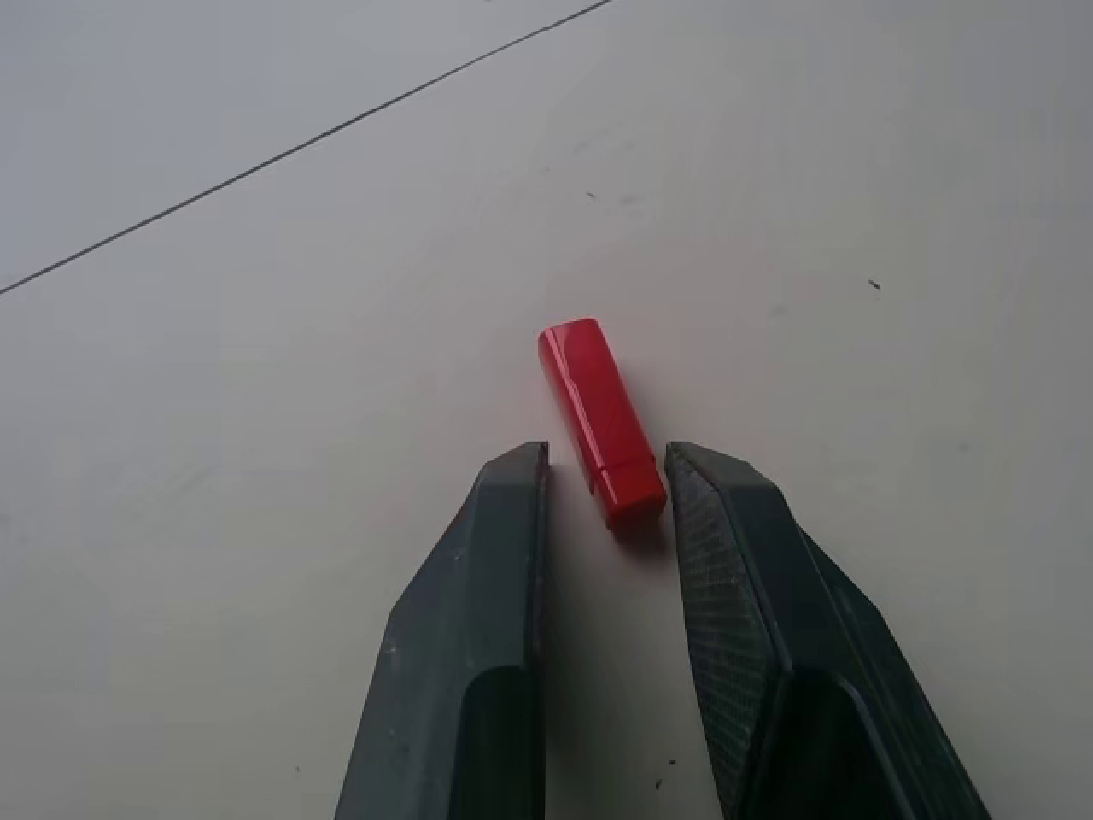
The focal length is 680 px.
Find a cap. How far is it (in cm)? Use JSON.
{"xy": [598, 421], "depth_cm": 9.9}
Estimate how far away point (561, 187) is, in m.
0.138
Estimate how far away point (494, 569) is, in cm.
6.8
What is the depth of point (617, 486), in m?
0.094
